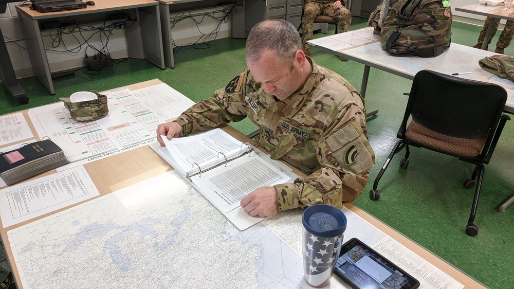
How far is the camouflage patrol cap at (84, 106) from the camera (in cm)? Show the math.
Edge pixels: (61, 101), (107, 96)
True size: about 20.5 cm
Apparent size = sqrt((107 - 61)^2 + (101 - 96)^2) = 46 px
Focal length: about 340 px
Distance from the camera = focal length * true size / apparent size = 340 * 20.5 / 46 = 151.5 cm
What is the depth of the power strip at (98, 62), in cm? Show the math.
Edge pixels: (85, 66), (112, 58)
True size: about 32.7 cm
Apparent size = sqrt((112 - 85)^2 + (66 - 58)^2) = 28 px
Distance from the camera = focal length * true size / apparent size = 340 * 32.7 / 28 = 397.1 cm
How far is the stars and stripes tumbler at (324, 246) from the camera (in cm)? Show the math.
Edge pixels: (324, 204), (324, 286)
True size: about 18.1 cm
Apparent size = 286 - 204 = 82 px
Distance from the camera = focal length * true size / apparent size = 340 * 18.1 / 82 = 75.0 cm
